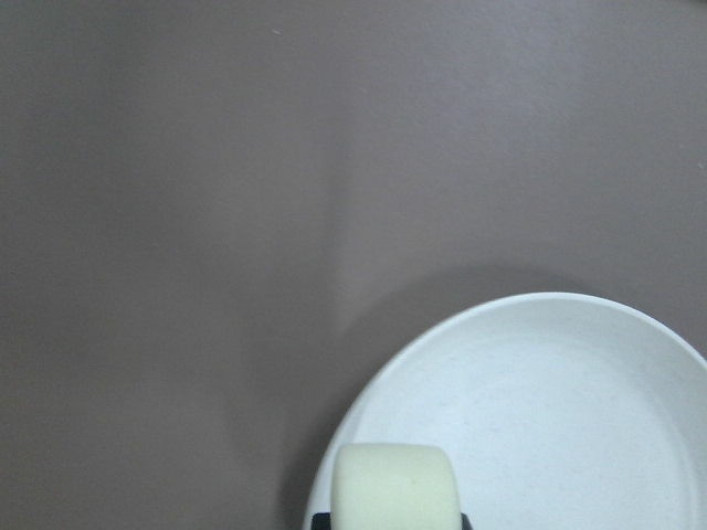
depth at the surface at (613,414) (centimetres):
23.8
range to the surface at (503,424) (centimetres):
23.1
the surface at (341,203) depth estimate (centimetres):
23.3
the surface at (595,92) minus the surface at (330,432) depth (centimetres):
3.4
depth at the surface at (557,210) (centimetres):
24.8
